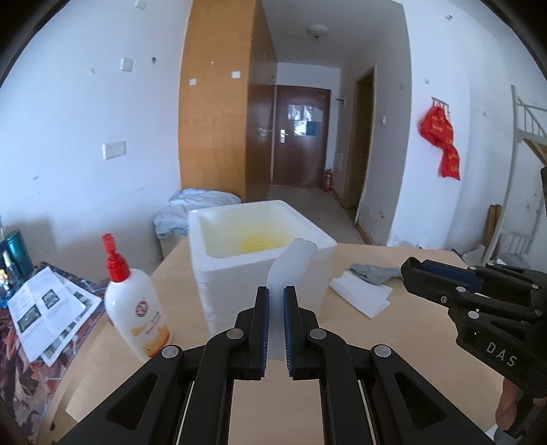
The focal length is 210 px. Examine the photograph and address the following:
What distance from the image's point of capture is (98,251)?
0.797m

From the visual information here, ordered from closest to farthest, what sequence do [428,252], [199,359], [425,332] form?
[199,359]
[425,332]
[428,252]

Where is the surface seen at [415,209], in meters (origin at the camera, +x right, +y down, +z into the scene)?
(1.200, -0.248, 1.491)

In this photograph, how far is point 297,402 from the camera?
0.208 meters

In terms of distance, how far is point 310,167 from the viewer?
386.5 cm

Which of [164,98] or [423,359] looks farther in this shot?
[164,98]

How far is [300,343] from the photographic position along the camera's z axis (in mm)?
71

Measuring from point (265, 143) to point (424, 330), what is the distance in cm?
277.4

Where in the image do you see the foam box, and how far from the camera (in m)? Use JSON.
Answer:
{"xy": [259, 253], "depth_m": 0.227}

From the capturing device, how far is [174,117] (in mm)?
1328

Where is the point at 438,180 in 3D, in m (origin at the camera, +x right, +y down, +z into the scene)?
(1.400, -0.491, 1.346)

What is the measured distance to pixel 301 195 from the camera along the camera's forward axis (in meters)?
3.535

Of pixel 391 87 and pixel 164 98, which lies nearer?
pixel 164 98

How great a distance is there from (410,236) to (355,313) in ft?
5.450

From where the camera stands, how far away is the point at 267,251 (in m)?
0.231

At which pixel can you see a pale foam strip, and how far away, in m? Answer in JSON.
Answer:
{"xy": [291, 259], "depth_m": 0.152}

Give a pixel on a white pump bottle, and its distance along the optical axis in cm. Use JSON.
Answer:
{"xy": [136, 308], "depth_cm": 20.0}

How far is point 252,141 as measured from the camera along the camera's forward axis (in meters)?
1.727

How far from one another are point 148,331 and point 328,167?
408.2 centimetres

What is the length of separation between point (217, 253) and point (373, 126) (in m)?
2.281
